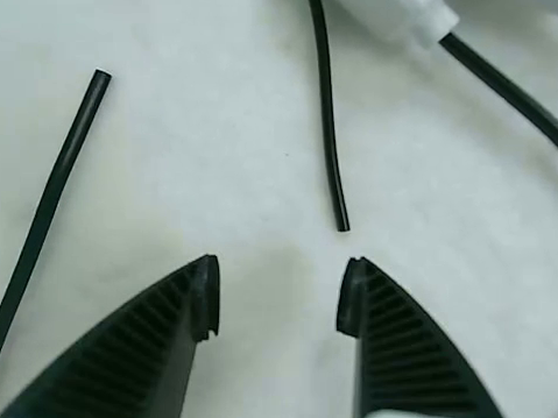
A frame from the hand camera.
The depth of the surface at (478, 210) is 148 mm.
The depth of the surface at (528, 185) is 146 mm.
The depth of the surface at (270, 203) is 157 mm.
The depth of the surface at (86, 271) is 167 mm.
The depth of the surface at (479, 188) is 148 mm.
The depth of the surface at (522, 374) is 145 mm.
